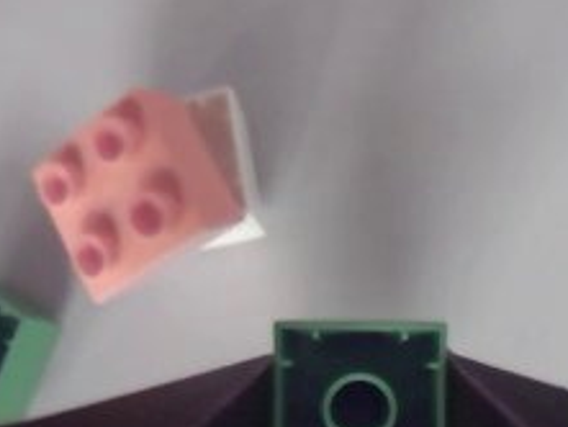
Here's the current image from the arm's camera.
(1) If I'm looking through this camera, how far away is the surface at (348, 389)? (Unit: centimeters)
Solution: 10 cm
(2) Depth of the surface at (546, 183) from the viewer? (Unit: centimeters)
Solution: 14 cm
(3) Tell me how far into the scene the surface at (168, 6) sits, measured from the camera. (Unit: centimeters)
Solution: 17 cm
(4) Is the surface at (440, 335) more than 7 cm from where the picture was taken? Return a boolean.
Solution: true
